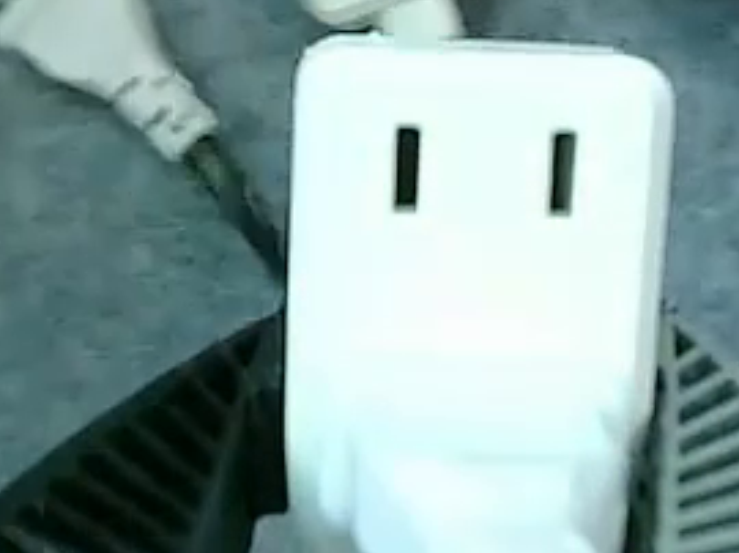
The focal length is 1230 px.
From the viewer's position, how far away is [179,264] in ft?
0.66

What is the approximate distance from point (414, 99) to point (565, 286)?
0.02 m

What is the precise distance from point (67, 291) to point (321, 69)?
0.11 metres

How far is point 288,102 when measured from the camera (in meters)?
0.20

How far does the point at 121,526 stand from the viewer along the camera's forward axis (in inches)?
3.91

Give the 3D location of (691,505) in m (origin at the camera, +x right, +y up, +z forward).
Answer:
(0.025, -0.018, 0.100)

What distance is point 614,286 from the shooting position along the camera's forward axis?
0.352ft

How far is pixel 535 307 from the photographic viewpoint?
0.355ft

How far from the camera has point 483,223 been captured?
108mm

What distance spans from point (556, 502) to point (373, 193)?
30 mm

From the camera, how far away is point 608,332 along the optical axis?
0.11 m

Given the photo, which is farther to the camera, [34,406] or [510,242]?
[34,406]

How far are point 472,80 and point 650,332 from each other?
0.088 feet

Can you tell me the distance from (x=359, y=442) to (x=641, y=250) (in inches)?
1.17

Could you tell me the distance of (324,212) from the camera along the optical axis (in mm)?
109

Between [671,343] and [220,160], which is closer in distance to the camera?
[671,343]

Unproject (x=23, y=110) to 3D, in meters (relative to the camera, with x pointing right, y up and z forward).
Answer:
(-0.058, 0.028, 0.206)

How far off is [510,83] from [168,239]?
4.20 inches

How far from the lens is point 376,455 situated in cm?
10.7

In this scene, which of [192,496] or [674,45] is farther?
[674,45]

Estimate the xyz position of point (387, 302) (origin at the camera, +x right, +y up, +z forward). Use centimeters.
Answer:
(0.2, -0.2, 11.0)
